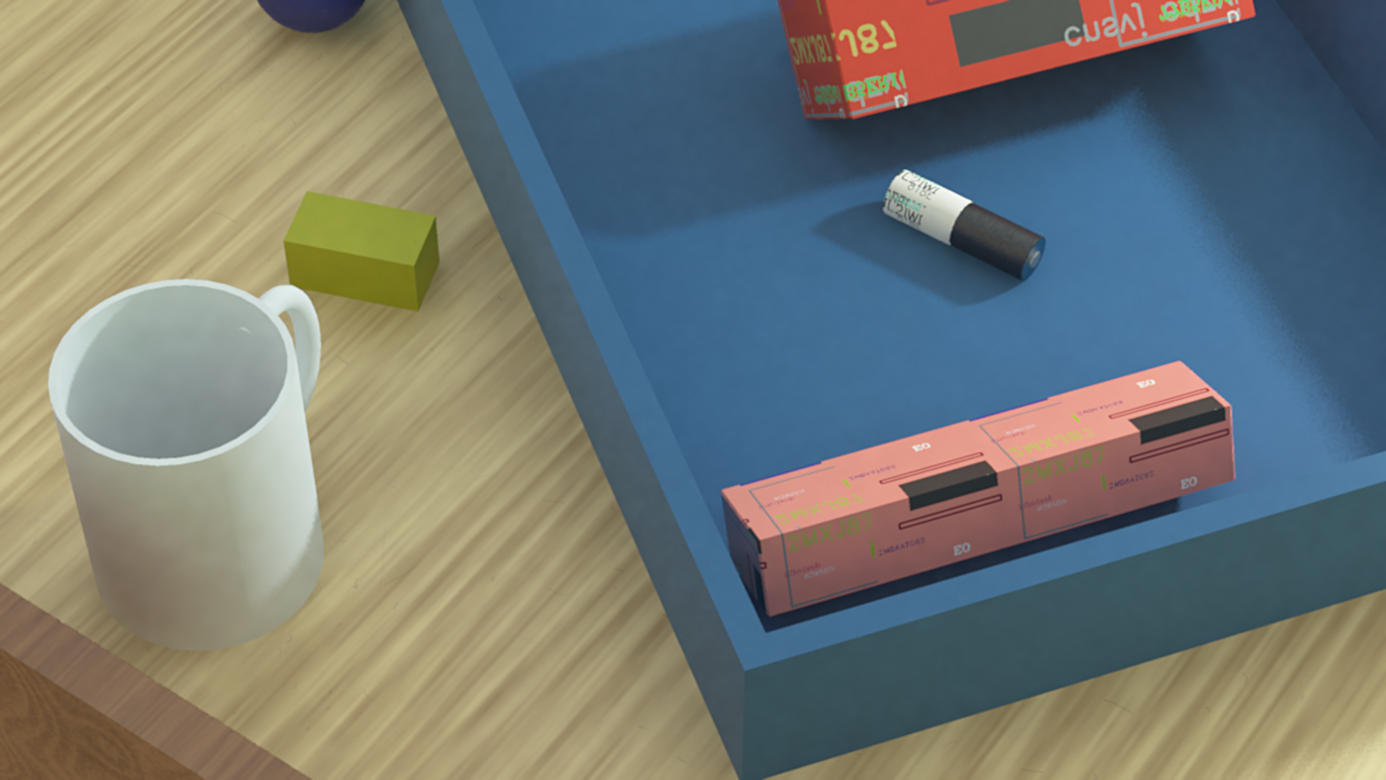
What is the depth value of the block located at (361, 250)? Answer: 127 cm
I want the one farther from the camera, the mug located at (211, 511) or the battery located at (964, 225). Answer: The battery
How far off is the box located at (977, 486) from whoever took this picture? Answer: 117 cm
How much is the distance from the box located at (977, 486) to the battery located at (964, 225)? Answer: 17 cm
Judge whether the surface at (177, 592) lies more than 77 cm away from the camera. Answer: Yep
